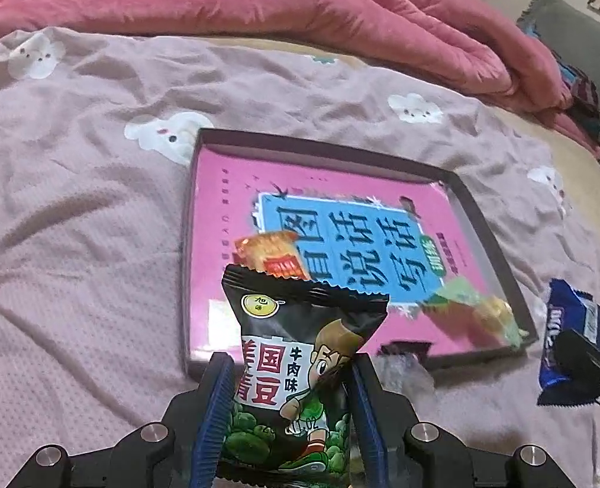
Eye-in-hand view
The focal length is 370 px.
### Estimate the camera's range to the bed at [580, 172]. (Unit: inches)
33.3 inches

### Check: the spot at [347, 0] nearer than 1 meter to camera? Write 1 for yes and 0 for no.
1

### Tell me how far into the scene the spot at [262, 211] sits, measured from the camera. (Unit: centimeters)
31.4 centimeters

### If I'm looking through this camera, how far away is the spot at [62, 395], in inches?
6.4 inches

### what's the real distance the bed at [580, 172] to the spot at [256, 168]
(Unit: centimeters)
102.4 centimeters

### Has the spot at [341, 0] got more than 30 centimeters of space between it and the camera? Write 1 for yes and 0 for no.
1

